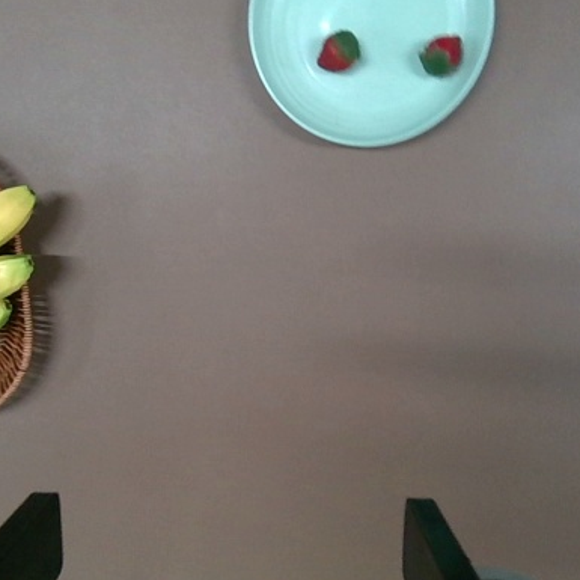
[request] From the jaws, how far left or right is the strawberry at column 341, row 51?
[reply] Right: 2.7 in
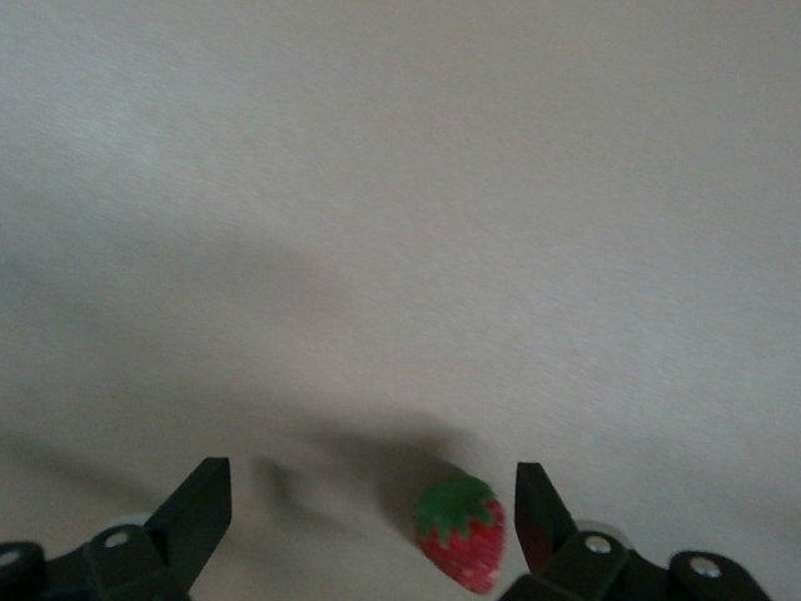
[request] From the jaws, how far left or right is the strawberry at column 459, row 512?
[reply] Right: 1.1 in
